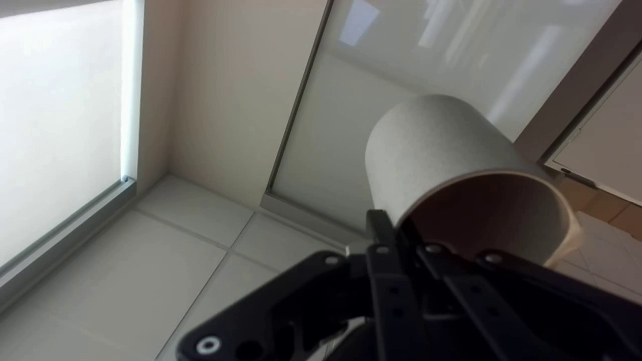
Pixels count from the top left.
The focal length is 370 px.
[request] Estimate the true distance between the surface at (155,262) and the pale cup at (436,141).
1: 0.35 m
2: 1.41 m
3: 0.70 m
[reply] 2: 1.41 m
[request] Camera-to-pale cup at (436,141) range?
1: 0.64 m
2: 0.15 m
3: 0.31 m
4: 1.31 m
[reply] 2: 0.15 m
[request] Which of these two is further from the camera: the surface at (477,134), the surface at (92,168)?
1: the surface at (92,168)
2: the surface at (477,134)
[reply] 1: the surface at (92,168)
